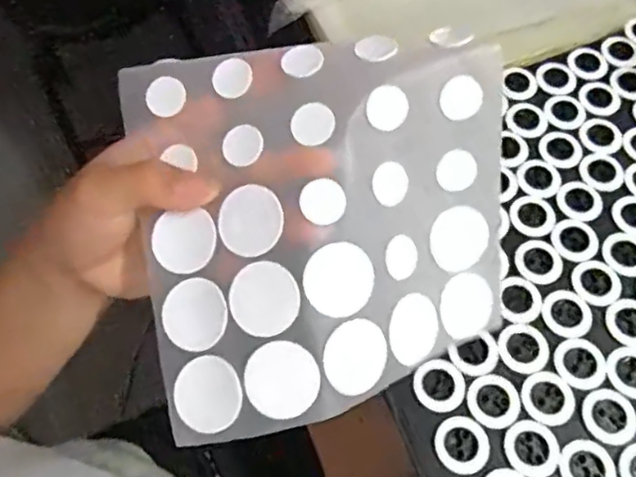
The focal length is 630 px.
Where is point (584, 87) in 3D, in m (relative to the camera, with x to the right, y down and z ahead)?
(0.192, -0.109, 0.447)

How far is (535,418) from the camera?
1.181ft

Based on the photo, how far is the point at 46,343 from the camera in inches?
13.24

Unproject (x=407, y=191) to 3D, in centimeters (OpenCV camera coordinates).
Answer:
(3.7, -2.0, 25.8)

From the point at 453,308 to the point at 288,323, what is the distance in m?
0.08

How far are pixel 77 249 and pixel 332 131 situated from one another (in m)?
0.12

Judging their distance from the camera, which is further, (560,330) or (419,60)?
(560,330)

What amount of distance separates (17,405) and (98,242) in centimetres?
15.5

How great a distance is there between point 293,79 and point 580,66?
11.41 inches

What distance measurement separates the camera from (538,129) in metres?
0.43

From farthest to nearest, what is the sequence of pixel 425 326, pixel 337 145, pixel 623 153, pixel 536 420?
pixel 623 153
pixel 536 420
pixel 425 326
pixel 337 145

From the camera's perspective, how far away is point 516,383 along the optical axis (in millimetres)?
368

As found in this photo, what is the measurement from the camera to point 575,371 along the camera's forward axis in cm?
37.0

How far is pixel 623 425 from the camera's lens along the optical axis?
35.8 cm

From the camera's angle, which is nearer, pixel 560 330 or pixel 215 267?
pixel 215 267

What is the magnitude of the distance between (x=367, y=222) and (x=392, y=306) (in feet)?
0.12

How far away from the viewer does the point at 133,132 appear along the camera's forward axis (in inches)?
10.66

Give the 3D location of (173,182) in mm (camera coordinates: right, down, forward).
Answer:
(-58, -23, 249)

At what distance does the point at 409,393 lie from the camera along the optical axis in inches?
14.31

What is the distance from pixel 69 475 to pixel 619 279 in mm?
324

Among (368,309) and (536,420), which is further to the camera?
(536,420)

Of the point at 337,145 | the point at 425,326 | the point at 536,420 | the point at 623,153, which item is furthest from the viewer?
the point at 623,153

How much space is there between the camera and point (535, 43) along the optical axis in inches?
18.62
